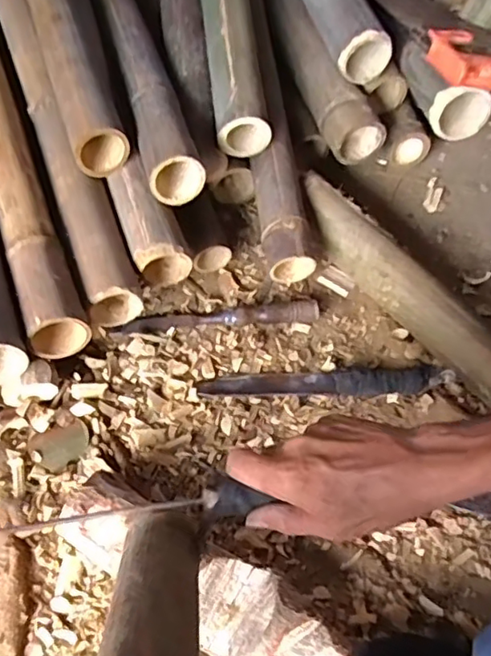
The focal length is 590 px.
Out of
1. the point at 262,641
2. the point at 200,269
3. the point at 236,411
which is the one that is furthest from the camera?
the point at 200,269

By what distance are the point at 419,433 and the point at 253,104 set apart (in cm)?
42.7

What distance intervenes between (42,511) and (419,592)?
363mm

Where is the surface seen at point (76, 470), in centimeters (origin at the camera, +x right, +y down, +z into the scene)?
(-17.2, 14.5, 57.4)

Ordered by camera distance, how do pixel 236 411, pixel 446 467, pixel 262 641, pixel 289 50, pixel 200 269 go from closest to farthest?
1. pixel 446 467
2. pixel 262 641
3. pixel 236 411
4. pixel 200 269
5. pixel 289 50

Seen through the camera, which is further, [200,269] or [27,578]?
[200,269]

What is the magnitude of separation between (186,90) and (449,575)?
1.988 feet

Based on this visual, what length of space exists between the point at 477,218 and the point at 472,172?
0.296 feet

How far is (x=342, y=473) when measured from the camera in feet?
1.318

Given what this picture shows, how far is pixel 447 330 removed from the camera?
0.643 meters

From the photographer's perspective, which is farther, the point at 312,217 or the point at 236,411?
the point at 312,217

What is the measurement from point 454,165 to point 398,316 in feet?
0.966

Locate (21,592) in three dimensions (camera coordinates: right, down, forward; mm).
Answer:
(-201, 238, 495)

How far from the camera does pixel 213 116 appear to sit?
700mm

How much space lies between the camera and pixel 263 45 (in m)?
0.772

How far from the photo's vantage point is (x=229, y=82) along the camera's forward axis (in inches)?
26.79

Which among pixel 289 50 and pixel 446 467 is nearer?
pixel 446 467

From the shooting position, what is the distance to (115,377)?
636 millimetres

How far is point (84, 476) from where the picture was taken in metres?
0.570

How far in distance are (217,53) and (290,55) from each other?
0.157 metres

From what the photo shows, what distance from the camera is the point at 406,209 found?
0.814 meters

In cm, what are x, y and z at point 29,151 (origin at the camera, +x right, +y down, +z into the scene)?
(-24.9, -20.1, 66.5)

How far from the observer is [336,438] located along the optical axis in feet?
1.393
